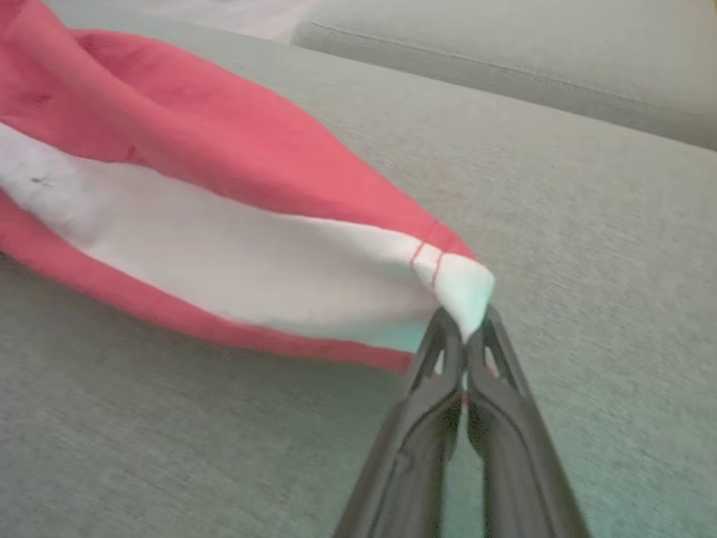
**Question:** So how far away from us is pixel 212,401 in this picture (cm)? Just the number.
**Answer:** 16.1

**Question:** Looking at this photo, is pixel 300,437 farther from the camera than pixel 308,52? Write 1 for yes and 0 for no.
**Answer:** 0

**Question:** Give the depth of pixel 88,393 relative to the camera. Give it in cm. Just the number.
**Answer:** 16.9

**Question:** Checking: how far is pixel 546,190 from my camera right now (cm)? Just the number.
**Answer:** 23.3

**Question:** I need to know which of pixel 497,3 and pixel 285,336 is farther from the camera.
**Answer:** pixel 497,3

